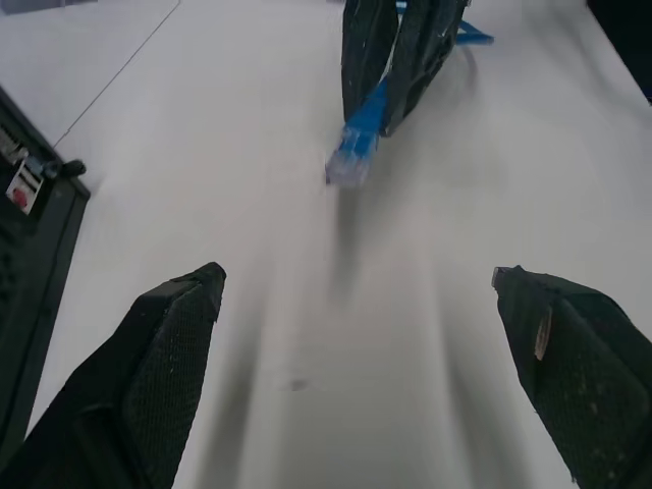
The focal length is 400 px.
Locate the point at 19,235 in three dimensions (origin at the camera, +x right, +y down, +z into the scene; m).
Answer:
(-0.138, -0.005, 0.179)

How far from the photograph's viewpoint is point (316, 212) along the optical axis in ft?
0.653

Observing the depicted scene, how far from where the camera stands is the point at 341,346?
153mm

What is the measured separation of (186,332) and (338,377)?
0.261 ft

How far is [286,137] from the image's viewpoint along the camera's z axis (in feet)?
0.793

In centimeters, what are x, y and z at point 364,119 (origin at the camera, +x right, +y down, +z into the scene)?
(1.2, -4.2, 13.3)

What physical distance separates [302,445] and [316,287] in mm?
62

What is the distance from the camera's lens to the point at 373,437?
5.15 inches

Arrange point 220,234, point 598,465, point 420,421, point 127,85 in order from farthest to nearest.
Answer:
point 127,85 → point 220,234 → point 420,421 → point 598,465

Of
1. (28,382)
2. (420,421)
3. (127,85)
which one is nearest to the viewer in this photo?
(420,421)

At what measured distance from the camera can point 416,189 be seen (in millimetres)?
196

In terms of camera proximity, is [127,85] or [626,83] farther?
[127,85]

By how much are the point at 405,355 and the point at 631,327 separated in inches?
3.41

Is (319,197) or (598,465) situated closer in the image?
(598,465)

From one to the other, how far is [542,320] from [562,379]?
12 millimetres

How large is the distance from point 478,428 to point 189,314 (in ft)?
0.324

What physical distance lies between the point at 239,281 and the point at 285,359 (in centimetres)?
4.5

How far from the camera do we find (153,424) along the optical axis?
6.4 centimetres

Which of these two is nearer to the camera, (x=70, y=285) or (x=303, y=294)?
(x=303, y=294)

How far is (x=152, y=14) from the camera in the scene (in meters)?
0.425

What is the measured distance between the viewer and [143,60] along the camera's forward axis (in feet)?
1.161

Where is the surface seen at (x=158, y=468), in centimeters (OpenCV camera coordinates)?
(-2.8, 3.6, 6.6)

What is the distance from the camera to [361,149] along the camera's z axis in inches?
5.01
